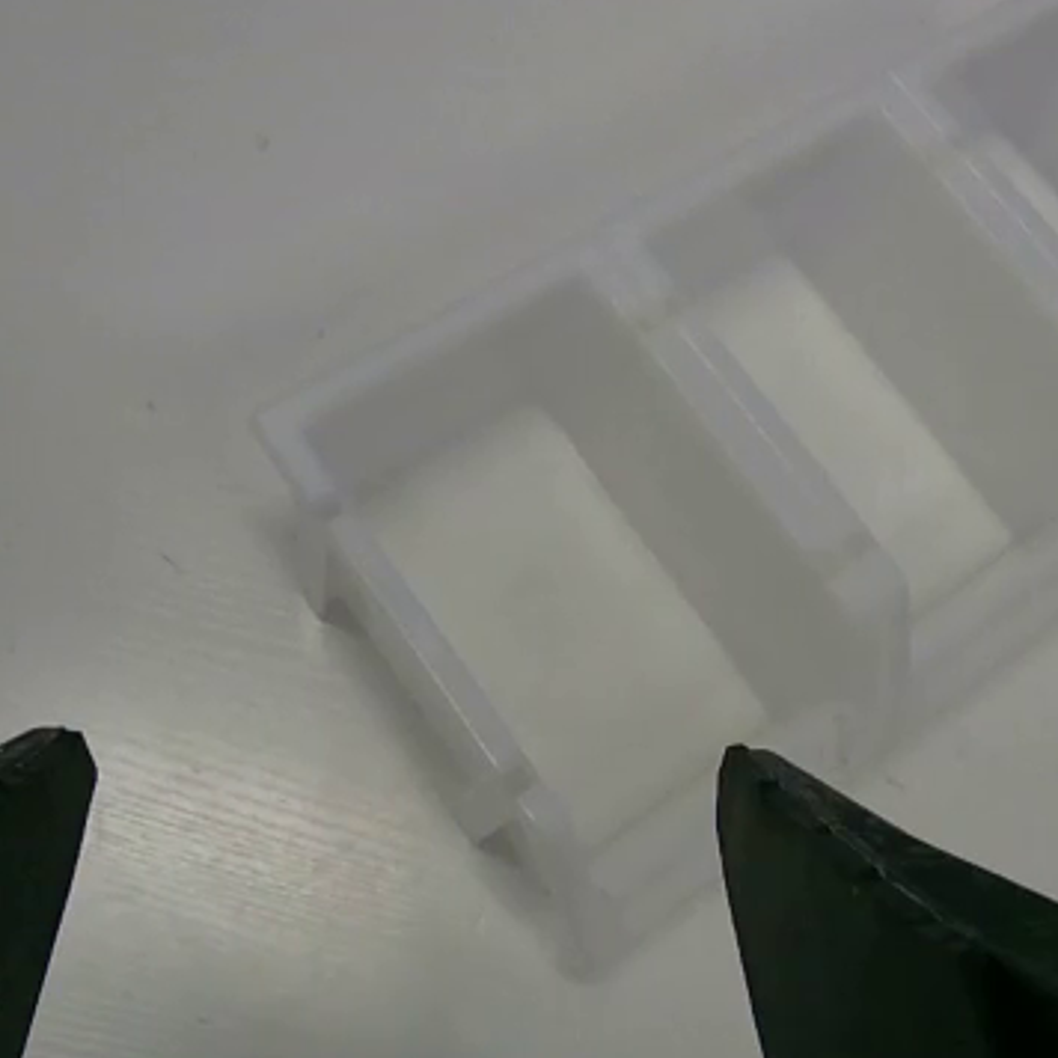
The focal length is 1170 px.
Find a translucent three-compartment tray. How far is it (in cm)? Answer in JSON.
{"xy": [750, 474], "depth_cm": 33.2}
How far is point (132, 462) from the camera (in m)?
0.392
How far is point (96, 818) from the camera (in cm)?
36.0
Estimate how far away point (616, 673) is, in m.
0.392
